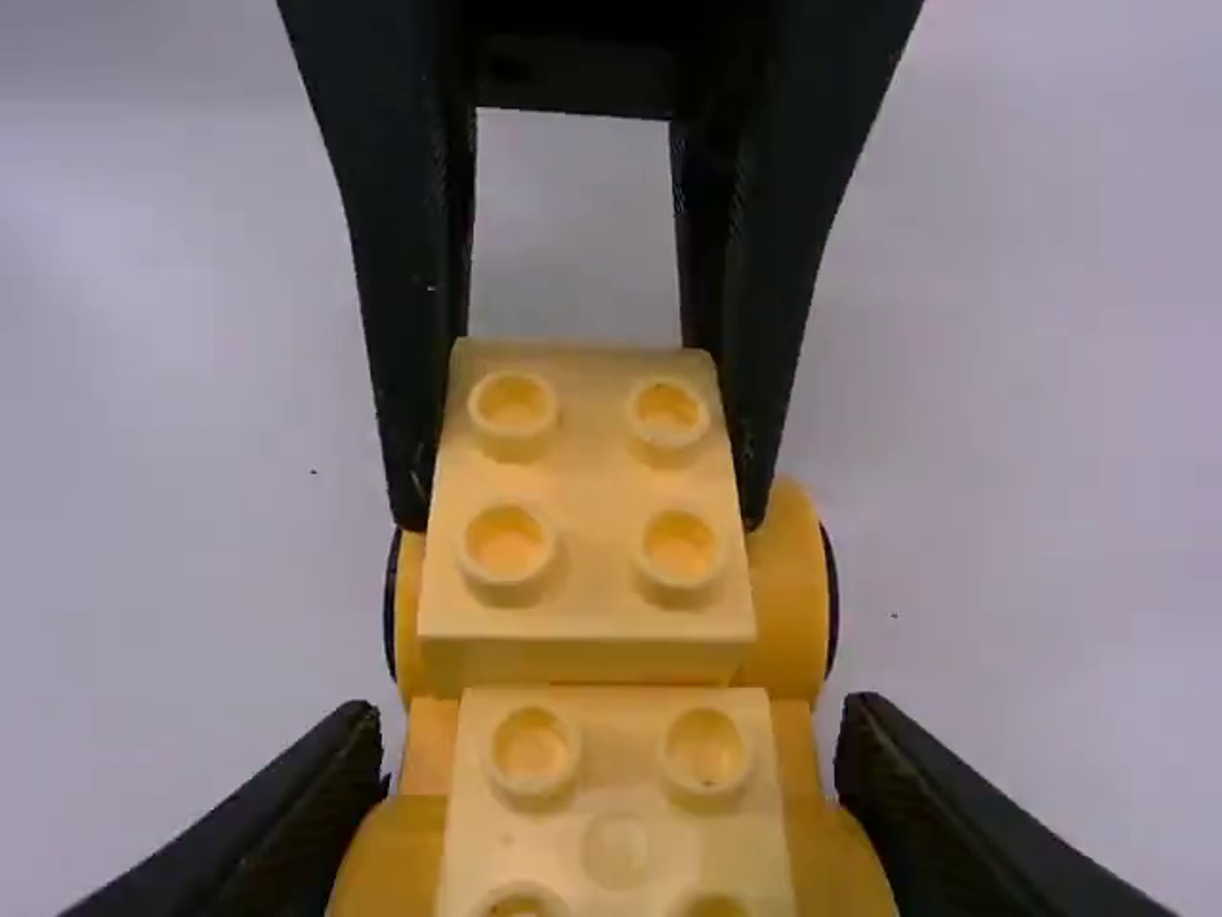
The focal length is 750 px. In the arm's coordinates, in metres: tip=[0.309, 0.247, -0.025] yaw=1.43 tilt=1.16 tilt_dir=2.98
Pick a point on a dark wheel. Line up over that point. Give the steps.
Dark wheel: at (833, 602)
Going straight down, the gripper lands at: (618, 741)
Gap right in the image ≈ 0.030 m
Gap up in the image ≈ 0.018 m
Image right, in the arm's axes = (cos(yaw), sin(yaw)) = (cos(1.43), sin(1.43)) = (0.140, 0.990)
Image up, in the arm's axes = (-sin(yaw), cos(yaw)) = (-0.990, 0.140)
Move = gap right · image right + gap up · image up = 0.030 · (0.140, 0.990) + 0.018 · (-0.990, 0.140) = (-0.014, 0.032) m
Target = tip + move = (0.309, 0.247) + (-0.014, 0.032) = (0.295, 0.279) m
Distance to move = √((-0.014)² + 0.032²) = 0.035 m
Lined up before the move (within 0.02 m)? 0.035 ≥ 0.02, so no
